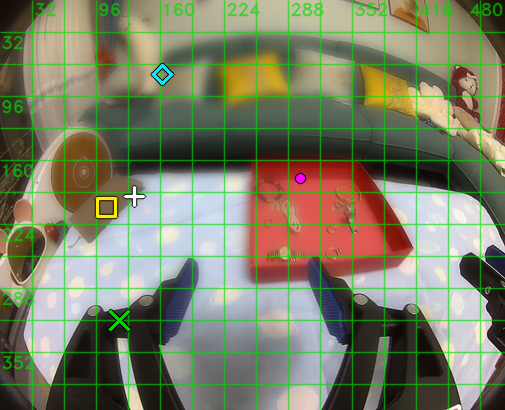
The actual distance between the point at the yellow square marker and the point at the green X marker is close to 43.5 cm.
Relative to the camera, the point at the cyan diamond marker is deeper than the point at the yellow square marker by 73.9 cm.
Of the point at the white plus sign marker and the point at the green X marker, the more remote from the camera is the point at the white plus sign marker.
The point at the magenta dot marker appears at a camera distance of 41.1 cm.
